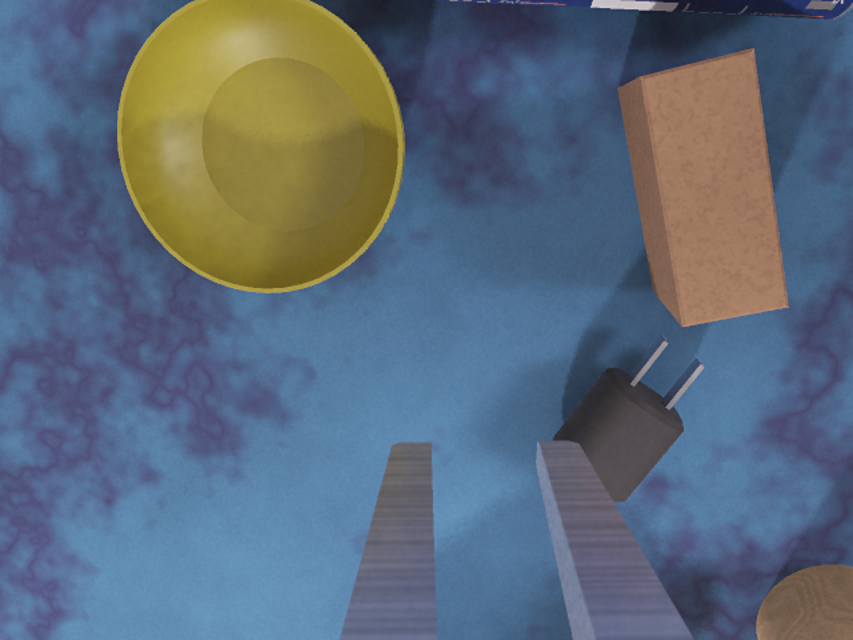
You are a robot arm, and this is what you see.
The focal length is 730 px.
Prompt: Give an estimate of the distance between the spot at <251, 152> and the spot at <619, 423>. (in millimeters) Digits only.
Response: 139

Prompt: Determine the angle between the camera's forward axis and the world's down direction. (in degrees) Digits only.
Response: 16

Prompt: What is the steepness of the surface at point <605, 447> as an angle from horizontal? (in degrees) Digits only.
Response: 5

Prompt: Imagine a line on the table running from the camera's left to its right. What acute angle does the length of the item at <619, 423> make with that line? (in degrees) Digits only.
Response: 57

